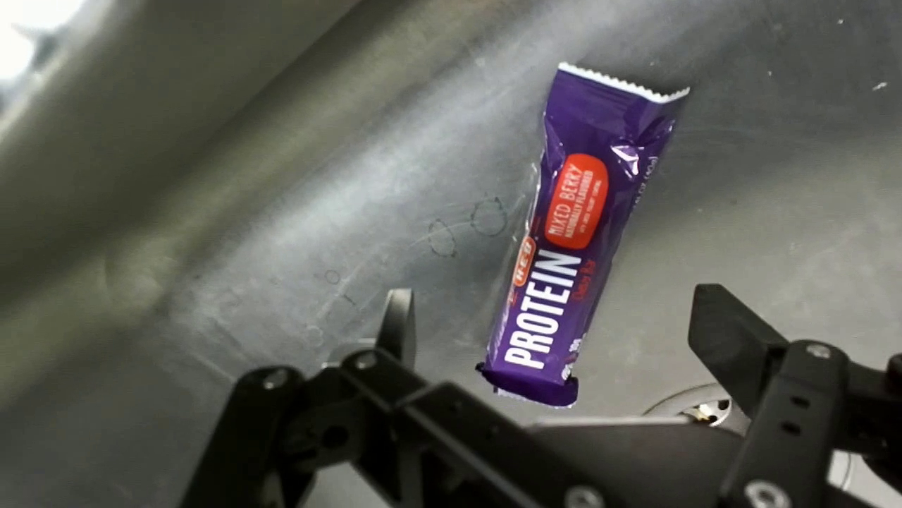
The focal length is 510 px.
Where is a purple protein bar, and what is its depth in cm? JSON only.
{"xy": [609, 117], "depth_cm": 18.2}
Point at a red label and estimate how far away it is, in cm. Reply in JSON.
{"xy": [581, 192], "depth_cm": 19.3}
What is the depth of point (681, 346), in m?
0.24
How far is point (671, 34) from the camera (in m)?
0.18
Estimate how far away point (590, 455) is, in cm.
8.7
